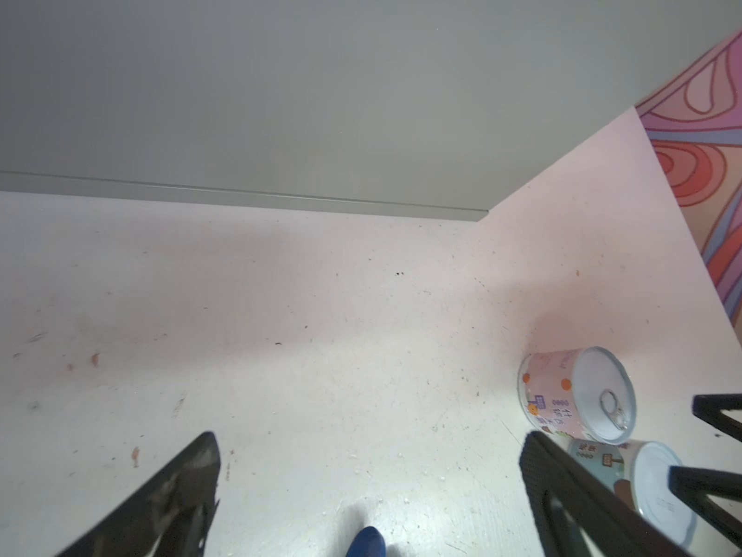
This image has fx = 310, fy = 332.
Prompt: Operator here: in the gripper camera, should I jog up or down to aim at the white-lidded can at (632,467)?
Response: Should be down.

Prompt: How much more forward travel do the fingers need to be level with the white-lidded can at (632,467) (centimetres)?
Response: Around 10.1 cm to go.

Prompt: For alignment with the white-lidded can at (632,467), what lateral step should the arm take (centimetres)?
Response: It's 22.1 cm right.

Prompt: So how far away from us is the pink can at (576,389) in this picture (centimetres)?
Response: Depth: 26.2 cm.

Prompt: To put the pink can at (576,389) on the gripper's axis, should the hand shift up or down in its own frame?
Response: The gripper should go down.

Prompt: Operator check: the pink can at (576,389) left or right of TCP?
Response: The pink can at (576,389)? right.

